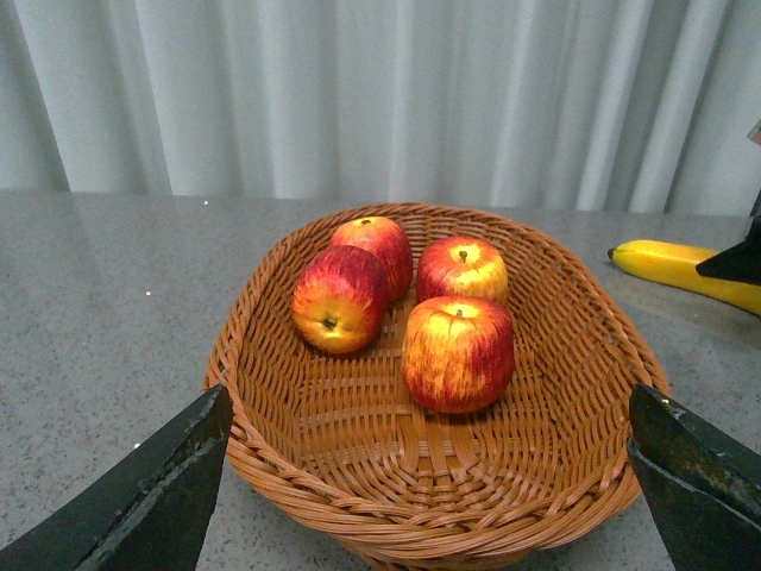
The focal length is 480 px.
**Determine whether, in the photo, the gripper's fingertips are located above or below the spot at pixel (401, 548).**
Above.

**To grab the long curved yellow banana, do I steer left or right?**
right

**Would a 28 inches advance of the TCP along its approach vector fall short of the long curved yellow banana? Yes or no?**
No.

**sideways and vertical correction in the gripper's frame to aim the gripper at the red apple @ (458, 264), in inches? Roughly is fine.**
right 2, then down 3

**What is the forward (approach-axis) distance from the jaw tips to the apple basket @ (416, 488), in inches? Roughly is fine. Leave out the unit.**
3

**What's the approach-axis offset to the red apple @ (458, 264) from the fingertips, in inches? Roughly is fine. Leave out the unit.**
9

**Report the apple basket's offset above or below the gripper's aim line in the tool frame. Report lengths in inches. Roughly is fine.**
down 6

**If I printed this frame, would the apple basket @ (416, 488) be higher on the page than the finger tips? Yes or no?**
No.

